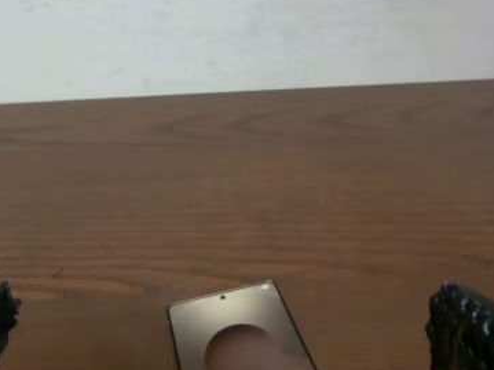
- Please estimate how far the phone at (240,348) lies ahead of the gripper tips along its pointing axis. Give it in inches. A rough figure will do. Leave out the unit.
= 5
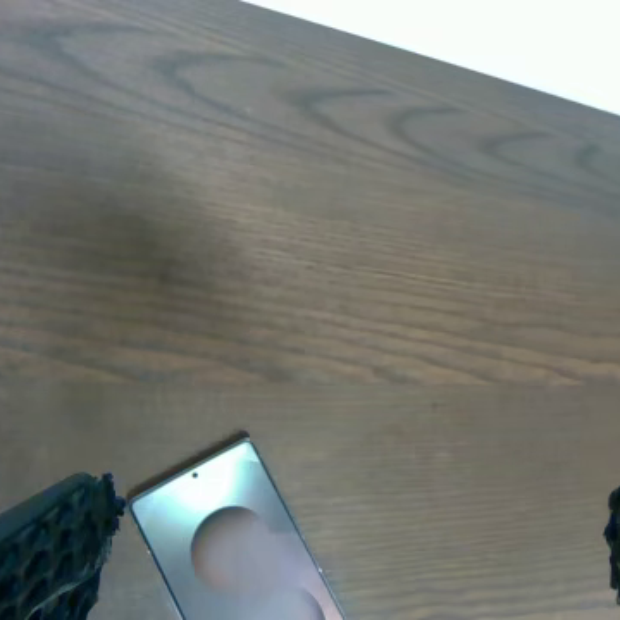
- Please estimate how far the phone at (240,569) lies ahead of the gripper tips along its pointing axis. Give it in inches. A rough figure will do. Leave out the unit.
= 6
